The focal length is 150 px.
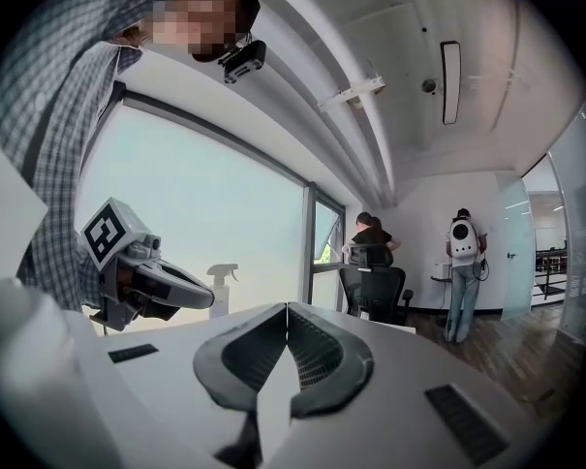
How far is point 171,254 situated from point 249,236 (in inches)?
20.62

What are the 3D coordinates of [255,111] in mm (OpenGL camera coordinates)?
(-203, 675, -654)

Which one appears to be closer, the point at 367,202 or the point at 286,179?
the point at 286,179

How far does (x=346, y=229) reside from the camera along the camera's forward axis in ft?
6.890

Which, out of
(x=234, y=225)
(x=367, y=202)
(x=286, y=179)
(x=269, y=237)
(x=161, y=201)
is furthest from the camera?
(x=367, y=202)

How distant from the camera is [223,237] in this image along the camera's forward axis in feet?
2.934

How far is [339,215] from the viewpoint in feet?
6.970

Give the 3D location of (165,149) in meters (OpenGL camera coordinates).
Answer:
(-0.727, 0.489, -0.603)

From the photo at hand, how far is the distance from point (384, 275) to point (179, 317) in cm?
131.5

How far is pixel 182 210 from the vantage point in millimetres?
709

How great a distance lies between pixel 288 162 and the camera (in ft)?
3.820

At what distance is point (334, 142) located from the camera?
3.884 feet

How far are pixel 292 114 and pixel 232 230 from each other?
35.81 inches

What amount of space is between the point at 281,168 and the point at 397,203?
2520 mm

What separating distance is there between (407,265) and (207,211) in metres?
3.094

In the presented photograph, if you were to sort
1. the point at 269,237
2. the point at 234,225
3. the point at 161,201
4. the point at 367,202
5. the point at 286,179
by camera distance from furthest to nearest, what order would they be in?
the point at 367,202, the point at 286,179, the point at 269,237, the point at 234,225, the point at 161,201

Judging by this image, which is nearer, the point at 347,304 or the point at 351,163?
the point at 347,304

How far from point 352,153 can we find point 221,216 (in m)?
1.403

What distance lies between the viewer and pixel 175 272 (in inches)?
7.28

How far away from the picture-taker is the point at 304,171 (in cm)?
128.3

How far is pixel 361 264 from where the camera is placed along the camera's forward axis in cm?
100.9

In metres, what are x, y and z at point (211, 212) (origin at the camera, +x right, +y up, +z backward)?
(-0.510, 0.138, -0.843)
